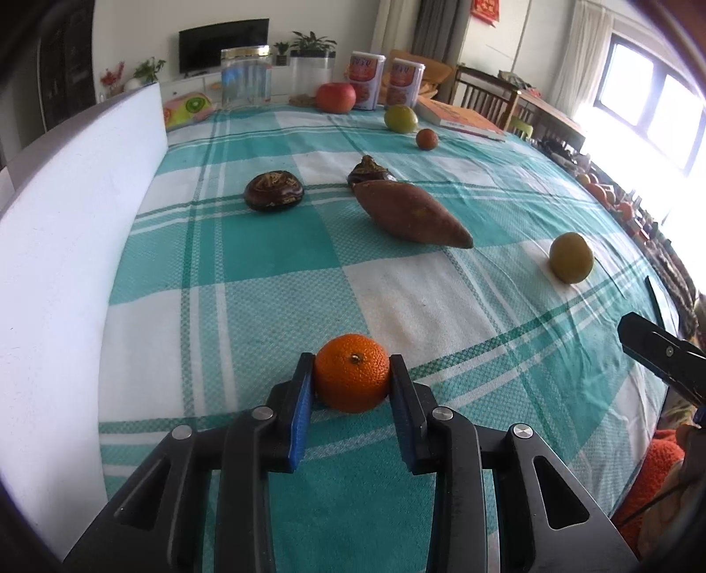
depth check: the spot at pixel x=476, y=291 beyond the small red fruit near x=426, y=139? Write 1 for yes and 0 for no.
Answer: 0
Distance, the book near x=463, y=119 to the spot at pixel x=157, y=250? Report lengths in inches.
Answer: 23.4 inches
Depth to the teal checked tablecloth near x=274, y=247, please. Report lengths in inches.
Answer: 6.9 inches
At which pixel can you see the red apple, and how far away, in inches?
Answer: x=336, y=97, 14.4 inches
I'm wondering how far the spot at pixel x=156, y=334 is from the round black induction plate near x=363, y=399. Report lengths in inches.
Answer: not in the image
